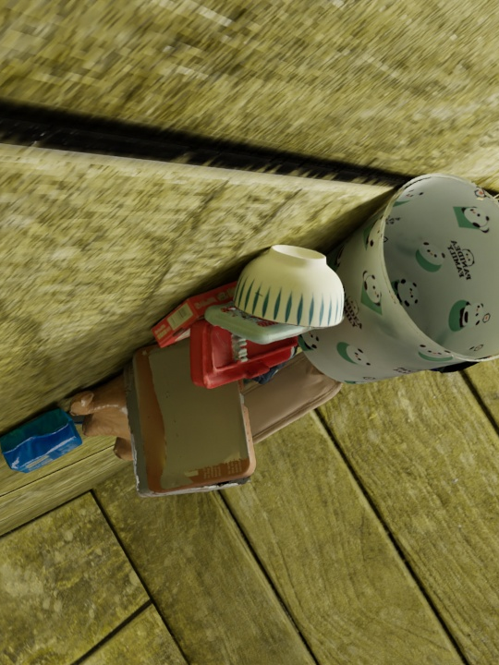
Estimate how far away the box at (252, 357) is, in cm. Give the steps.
Endpoints: (192, 329), (308, 329)
Physical span ≈ 13.0 cm
Span in the image = 308 − 192 = 116 px
Focal length ≈ 850 px
Depth = focal length × physical span ÷ span in the image = 850 × 13.0 ÷ 116 = 95.3 cm
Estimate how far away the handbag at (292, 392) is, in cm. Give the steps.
Endpoints: (252, 438), (341, 383)
Physical span ≈ 18.0 cm
Span in the image = √((341 − 252)² + (438 − 383)²) = 105 px
Depth = focal length × physical span ÷ span in the image = 850 × 18.0 ÷ 105 = 145.7 cm
